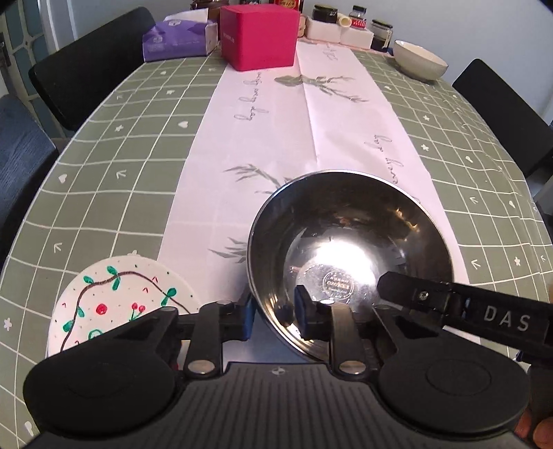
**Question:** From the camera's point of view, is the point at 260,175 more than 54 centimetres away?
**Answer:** No.

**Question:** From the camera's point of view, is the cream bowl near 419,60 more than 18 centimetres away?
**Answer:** Yes.

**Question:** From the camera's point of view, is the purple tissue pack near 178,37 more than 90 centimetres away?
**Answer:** No.

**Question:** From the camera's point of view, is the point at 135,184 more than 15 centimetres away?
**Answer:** Yes.

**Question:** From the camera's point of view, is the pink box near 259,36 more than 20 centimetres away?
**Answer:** Yes.

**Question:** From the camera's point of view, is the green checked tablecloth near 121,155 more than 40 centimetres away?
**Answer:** No.

